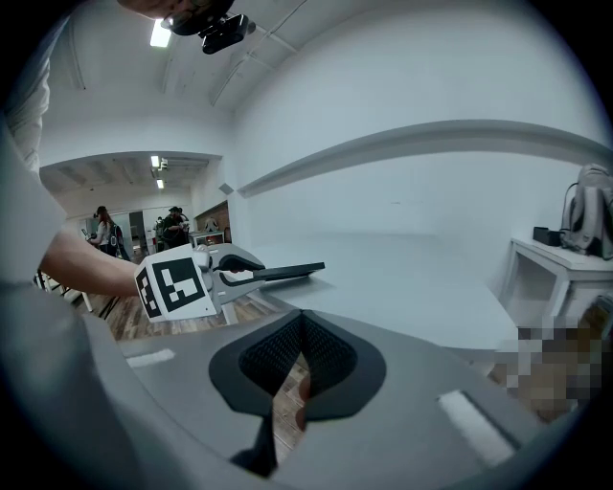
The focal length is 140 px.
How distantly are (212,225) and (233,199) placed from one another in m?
1.62

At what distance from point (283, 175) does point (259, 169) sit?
345mm

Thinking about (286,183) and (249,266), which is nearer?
(249,266)

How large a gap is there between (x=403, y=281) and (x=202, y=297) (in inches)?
14.85

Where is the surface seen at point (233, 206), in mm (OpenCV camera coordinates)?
(-1179, -578, 2155)

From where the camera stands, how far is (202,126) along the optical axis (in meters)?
1.57

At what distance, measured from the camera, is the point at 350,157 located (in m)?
1.05

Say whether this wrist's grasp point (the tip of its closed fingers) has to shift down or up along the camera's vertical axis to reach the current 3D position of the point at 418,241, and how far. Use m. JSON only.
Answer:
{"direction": "up", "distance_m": 0.056}

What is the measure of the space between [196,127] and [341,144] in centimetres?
220.3

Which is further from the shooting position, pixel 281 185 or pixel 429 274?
pixel 281 185

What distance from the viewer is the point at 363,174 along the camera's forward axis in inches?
39.88

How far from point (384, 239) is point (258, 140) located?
1782 millimetres

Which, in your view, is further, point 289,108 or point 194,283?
point 289,108

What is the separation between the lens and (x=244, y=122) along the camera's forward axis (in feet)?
5.45

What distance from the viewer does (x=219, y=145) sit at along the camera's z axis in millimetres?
1823

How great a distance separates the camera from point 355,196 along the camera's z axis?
1090 millimetres

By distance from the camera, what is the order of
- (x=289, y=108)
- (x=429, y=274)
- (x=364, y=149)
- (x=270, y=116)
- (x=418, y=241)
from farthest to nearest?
(x=270, y=116), (x=289, y=108), (x=364, y=149), (x=418, y=241), (x=429, y=274)

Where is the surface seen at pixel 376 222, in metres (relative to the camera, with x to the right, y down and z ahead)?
(0.527, -0.147, 1.022)

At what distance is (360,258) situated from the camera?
1.604ft

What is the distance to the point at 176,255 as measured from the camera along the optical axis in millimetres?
131

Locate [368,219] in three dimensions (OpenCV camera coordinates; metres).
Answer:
(0.475, -0.174, 1.063)

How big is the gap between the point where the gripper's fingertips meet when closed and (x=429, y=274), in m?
0.37

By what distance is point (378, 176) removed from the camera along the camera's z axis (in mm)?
945

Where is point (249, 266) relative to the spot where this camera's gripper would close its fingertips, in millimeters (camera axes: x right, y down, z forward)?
(-94, -10, 139)

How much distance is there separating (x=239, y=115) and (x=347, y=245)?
8.424ft

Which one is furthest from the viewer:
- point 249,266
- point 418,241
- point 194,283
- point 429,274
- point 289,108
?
point 289,108

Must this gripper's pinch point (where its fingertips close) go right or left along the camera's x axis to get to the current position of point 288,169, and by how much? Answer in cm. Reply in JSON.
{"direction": "left", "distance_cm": 18.2}
